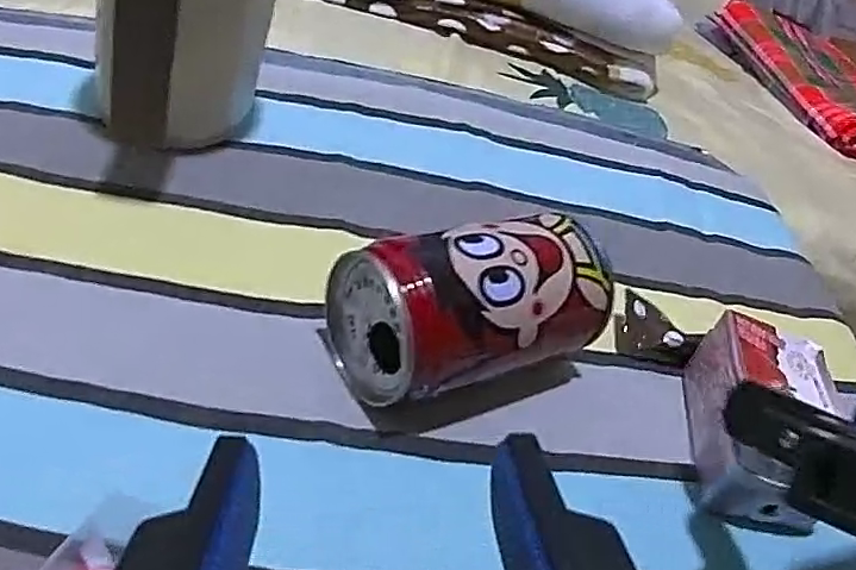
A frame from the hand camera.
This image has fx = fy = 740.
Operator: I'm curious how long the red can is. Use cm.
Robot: Probably 9.4 cm.
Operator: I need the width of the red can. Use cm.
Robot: About 4.5 cm across.
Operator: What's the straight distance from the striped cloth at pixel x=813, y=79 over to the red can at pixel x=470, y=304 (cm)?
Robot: Roughly 89.1 cm in a straight line.
